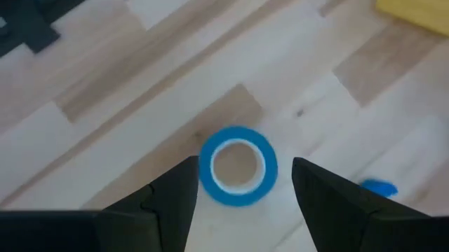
Within 0.026 m, is the end effector aimed at the blue tape roll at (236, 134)? True or false? Answer: True.
